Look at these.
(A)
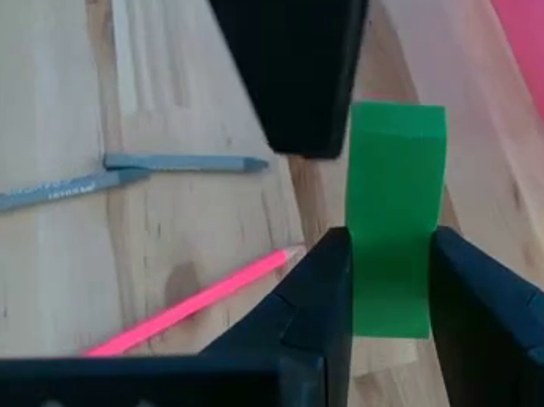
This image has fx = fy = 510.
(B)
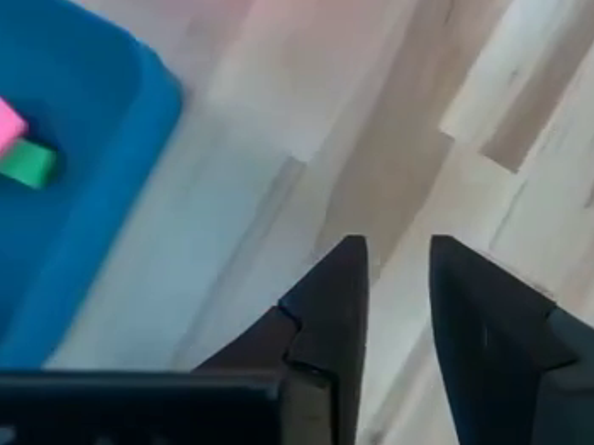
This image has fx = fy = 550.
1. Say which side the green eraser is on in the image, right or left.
Left
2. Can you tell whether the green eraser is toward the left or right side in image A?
Right
